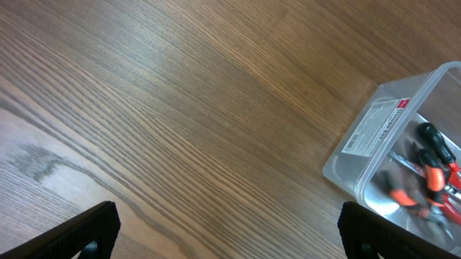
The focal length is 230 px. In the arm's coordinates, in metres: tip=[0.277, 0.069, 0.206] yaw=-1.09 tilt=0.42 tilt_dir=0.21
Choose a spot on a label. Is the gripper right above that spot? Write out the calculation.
Label: pixel (379, 118)
Where the gripper would land: (209, 146)
Gap right in the image ≈ 0.198 m
Gap up in the image ≈ 0.041 m
Image right, in the arm's axes = (cos(yaw), sin(yaw)) = (cos(-1.09), sin(-1.09)) = (0.462, -0.887)
Image up, in the arm's axes = (-sin(yaw), cos(yaw)) = (0.887, 0.462)
Move = gap right * image right + gap up * image up = 0.198 * (0.462, -0.887) + 0.041 * (0.887, 0.462) = (0.128, -0.157) m
New position = tip + move = (0.277, 0.069) + (0.128, -0.157) = (0.405, -0.088) m
Distance to move = sqrt(0.128^2 + (-0.157)^2) = 0.203 m
Lined up (within 0.02 m)? 0.203 >= 0.02, so no
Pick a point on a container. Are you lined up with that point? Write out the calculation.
Container: pixel (413, 100)
Where the gripper would land: (209, 146)
Gap right in the image ≈ 0.202 m
Gap up in the image ≈ 0.059 m
Image right, in the arm's axes = (cos(yaw), sin(yaw)) = (cos(-1.09), sin(-1.09)) = (0.462, -0.887)
Image up, in the arm's axes = (-sin(yaw), cos(yaw)) = (0.887, 0.462)
Move = gap right * image right + gap up * image up = 0.202 * (0.462, -0.887) + 0.059 * (0.887, 0.462) = (0.146, -0.152) m
New position = tip + move = (0.277, 0.069) + (0.146, -0.152) = (0.423, -0.083) m
Distance to move = sqrt(0.146^2 + (-0.152)^2) = 0.211 m
Lined up (within 0.02 m)? 0.211 >= 0.02, so no
